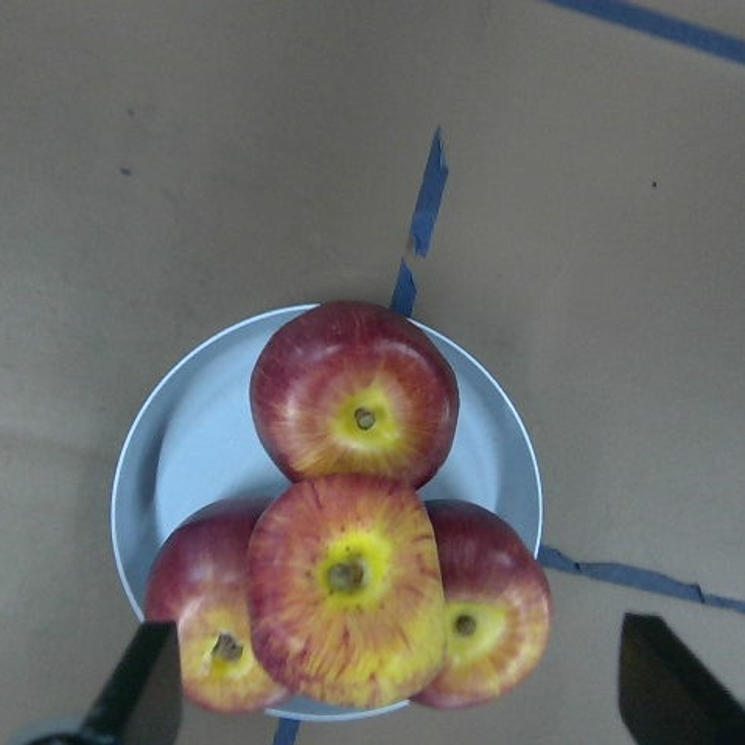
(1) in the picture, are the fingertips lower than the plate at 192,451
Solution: Yes.
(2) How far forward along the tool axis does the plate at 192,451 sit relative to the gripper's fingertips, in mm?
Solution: 153 mm from the fingertips.
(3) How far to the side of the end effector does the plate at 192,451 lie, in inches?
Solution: From here, 3 in to the left.
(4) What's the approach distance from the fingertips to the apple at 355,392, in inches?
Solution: The apple at 355,392: 4 in.
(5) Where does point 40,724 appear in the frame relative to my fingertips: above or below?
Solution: Point 40,724 appears below the fingertips in the frame.
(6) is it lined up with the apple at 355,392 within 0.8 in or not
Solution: No.
